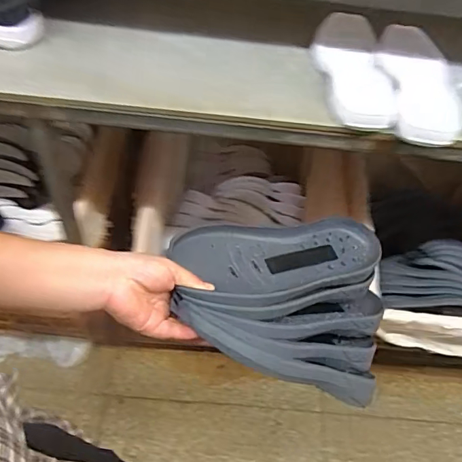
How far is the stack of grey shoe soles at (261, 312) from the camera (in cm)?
54.8
